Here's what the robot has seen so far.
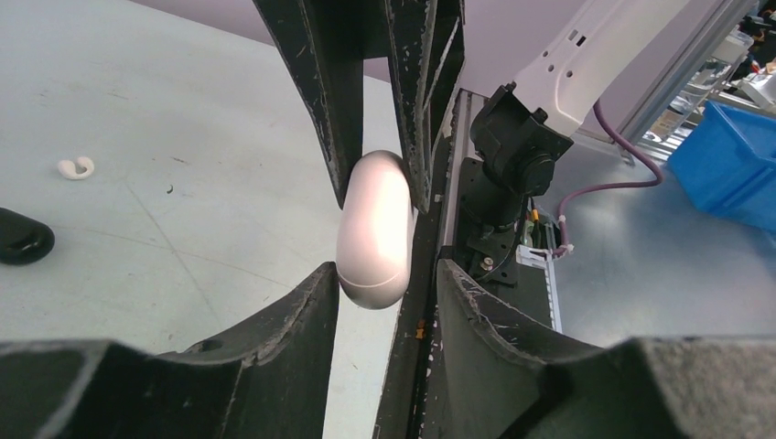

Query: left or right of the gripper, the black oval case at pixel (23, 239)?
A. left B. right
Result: A
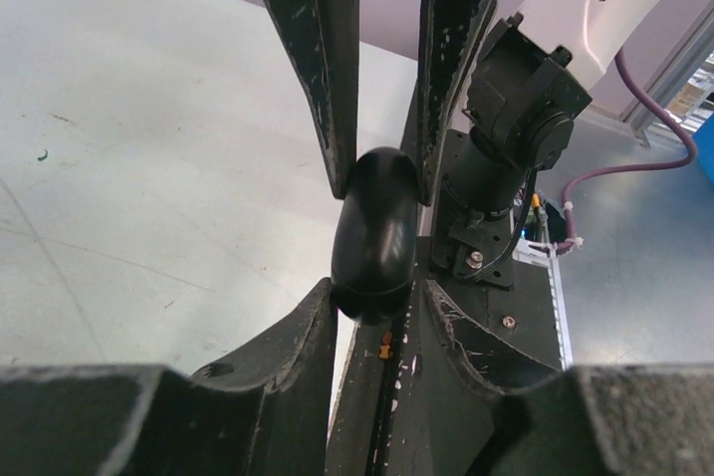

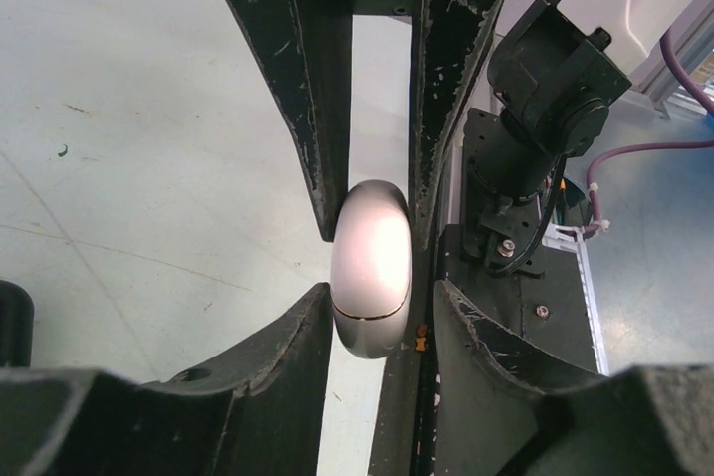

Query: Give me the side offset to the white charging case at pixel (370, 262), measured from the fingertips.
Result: left by 0.2 centimeters
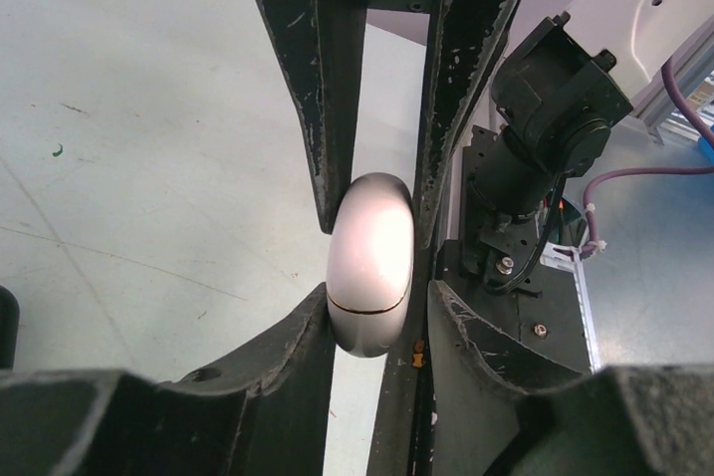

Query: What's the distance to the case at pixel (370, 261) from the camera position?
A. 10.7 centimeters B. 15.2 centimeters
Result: A
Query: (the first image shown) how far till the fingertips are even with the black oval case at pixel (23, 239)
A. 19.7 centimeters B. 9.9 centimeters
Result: B
